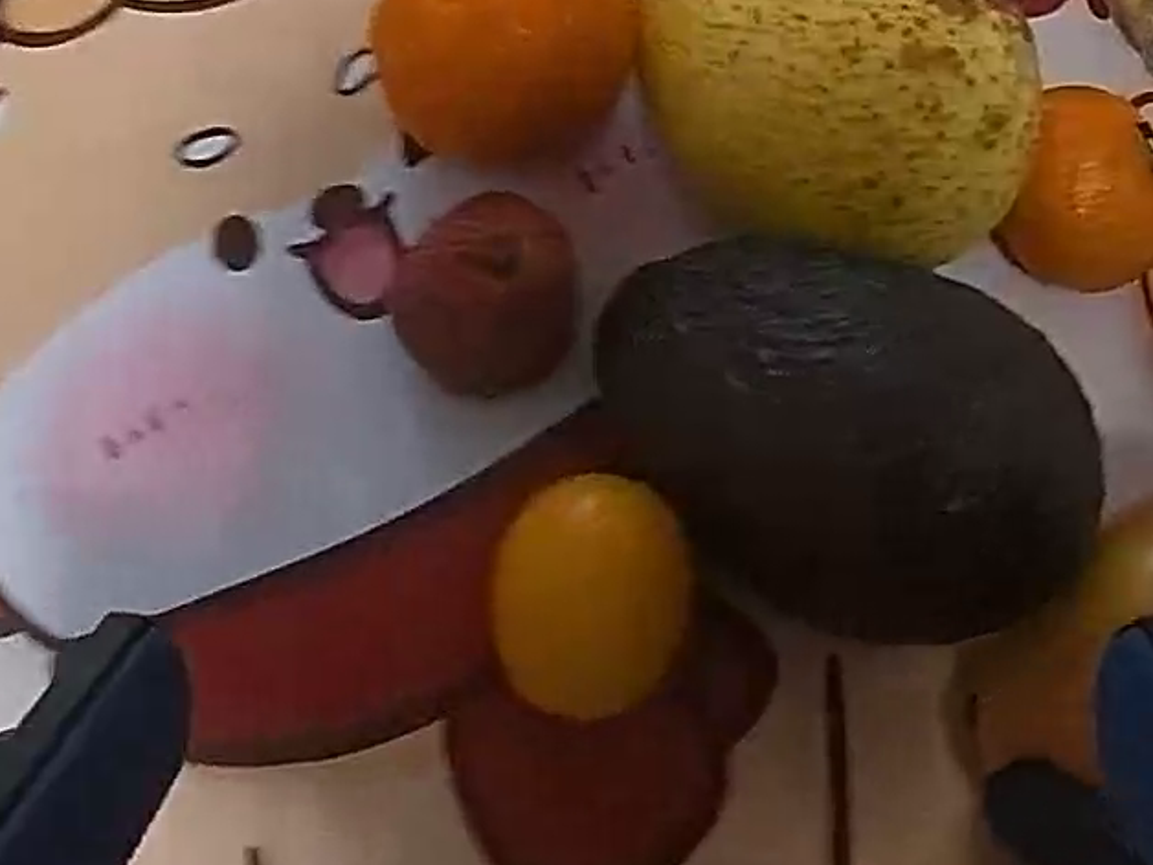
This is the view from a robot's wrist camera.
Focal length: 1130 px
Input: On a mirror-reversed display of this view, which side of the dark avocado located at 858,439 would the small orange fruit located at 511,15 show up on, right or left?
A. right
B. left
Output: A.
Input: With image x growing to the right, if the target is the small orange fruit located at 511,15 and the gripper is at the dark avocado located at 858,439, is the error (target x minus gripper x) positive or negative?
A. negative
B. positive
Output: A.
